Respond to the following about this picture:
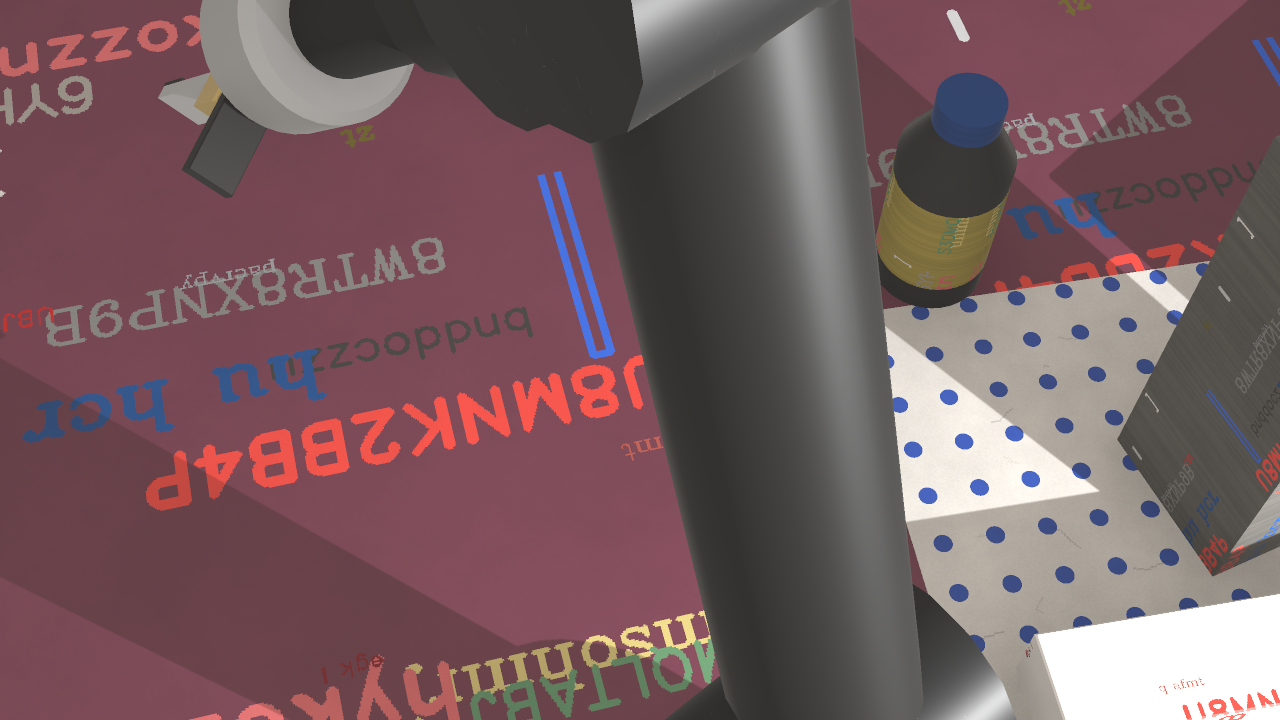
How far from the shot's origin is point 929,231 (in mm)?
738

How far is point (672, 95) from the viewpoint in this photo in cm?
30.2

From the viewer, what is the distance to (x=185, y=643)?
2.254 feet

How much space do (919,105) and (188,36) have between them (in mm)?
373

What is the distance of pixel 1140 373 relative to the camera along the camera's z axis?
767 mm

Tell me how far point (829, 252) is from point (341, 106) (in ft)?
0.921

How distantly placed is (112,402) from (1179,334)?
45.4 cm

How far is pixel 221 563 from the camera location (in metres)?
0.707

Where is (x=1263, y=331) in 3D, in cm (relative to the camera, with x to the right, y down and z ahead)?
(22.8, -1.0, 61.9)

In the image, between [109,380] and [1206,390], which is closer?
[1206,390]

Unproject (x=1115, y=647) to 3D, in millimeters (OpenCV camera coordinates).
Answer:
(184, 111, 656)

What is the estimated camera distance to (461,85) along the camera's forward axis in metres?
0.851

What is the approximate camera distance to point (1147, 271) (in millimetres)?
798

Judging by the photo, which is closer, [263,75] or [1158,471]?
[263,75]

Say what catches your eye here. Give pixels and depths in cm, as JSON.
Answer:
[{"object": "bottle", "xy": [946, 194], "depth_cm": 71.6}]

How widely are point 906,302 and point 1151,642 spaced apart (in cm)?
20.1

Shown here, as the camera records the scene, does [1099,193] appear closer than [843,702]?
No

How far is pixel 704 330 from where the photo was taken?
36.2 cm
